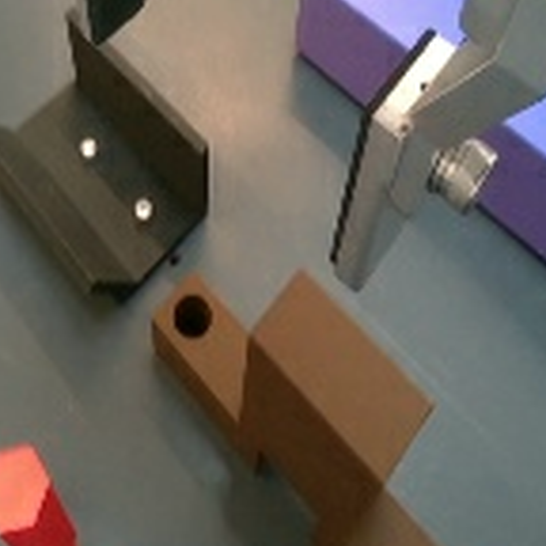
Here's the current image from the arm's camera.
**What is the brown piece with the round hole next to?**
It is next to a larger brown block.

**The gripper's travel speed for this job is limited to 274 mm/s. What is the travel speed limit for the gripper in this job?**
274 mm/s

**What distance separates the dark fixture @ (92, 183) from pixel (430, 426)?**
Around 21.6 centimeters

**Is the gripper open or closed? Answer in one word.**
Open

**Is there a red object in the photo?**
Yes, there is a red object in the photo.

